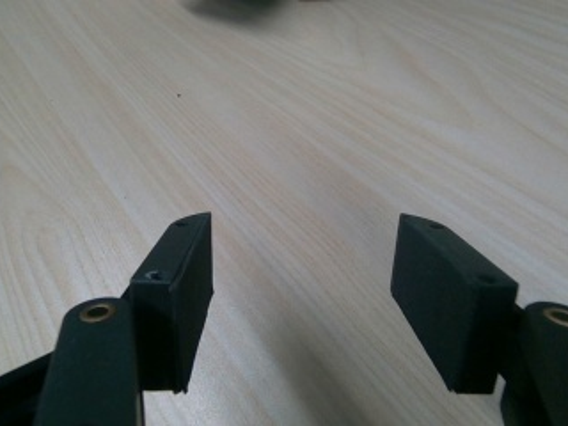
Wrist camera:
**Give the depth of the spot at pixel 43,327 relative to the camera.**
144 millimeters.

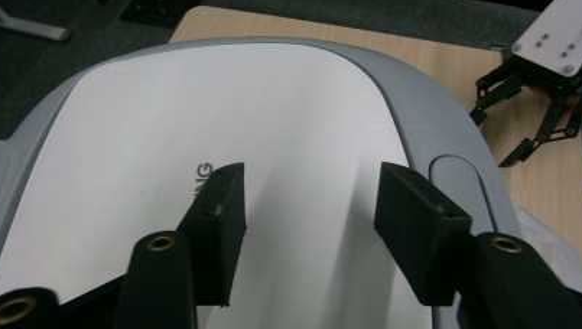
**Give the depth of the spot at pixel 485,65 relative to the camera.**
456 millimeters.

